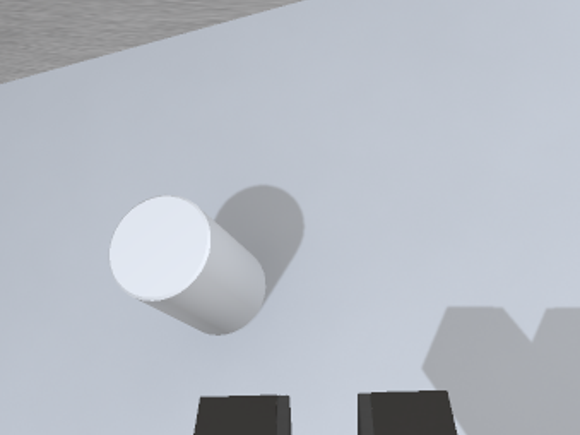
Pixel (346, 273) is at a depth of 22.3 centimetres.
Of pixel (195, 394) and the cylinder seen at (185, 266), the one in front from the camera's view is the cylinder seen at (185, 266).
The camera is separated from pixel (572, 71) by 22.4 centimetres.
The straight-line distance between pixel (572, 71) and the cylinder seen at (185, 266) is 13.3 centimetres.
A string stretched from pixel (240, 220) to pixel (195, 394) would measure 5.6 centimetres.
